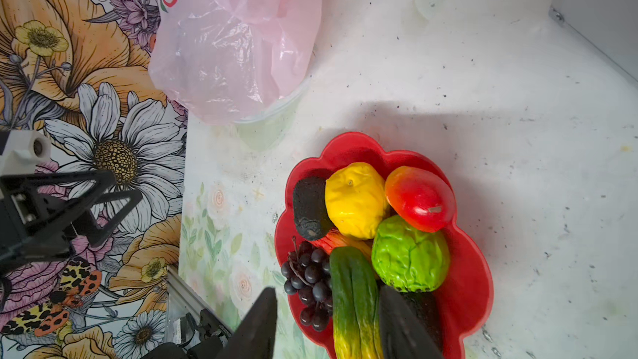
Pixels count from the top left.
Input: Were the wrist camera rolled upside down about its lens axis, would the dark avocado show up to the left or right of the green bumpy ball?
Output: right
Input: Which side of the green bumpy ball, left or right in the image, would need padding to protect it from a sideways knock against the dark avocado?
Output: left
